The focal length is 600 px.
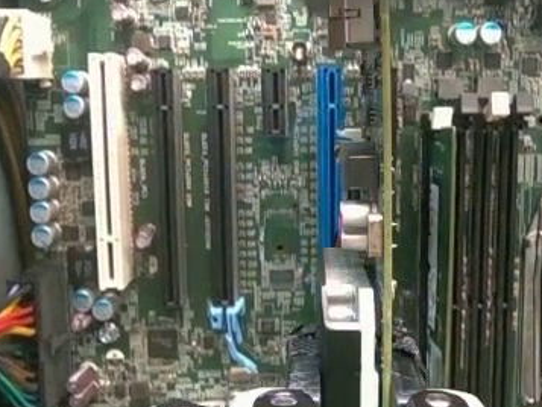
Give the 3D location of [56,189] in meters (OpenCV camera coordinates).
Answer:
(-0.081, -0.006, 0.235)

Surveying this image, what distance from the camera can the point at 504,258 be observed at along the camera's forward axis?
9.02 inches

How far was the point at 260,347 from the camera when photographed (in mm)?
243

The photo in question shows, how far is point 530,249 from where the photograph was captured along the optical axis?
0.751 ft

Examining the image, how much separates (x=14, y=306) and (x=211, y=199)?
0.077 meters

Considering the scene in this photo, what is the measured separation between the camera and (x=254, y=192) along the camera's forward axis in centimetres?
23.3

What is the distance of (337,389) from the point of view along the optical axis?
12.3cm

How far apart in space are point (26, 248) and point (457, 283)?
0.167 meters

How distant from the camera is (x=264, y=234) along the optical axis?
0.774 ft

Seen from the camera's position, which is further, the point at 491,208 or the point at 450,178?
the point at 491,208

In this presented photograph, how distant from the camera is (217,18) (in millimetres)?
224

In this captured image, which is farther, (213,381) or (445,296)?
(213,381)

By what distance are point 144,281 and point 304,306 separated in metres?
0.063

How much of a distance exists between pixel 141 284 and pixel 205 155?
5.7 centimetres

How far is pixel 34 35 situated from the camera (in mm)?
211

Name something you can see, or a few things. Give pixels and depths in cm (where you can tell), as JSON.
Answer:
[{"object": "gpu", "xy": [349, 315]}, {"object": "motherboard", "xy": [278, 240], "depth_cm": 23.6}]

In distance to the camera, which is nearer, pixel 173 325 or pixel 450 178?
pixel 450 178

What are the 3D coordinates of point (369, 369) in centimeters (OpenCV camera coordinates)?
(2.0, 3.4, 12.2)
